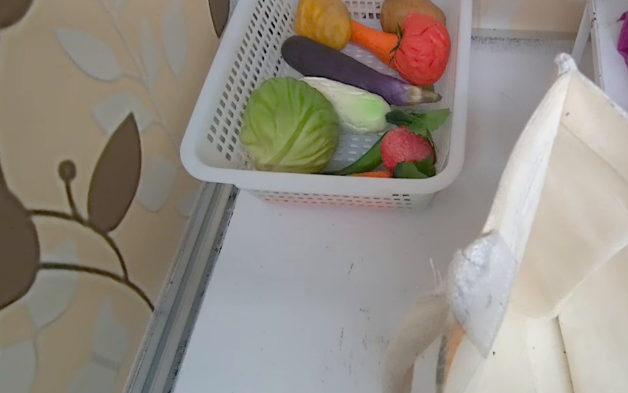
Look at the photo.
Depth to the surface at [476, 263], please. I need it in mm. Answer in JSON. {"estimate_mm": 147}
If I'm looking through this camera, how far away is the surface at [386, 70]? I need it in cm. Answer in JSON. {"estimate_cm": 56.2}
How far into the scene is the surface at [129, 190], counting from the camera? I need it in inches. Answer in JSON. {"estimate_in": 20.1}
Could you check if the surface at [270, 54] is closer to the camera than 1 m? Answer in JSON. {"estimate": true}
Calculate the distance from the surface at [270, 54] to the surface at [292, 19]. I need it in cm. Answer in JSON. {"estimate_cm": 8.2}
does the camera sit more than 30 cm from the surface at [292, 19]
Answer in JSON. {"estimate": true}
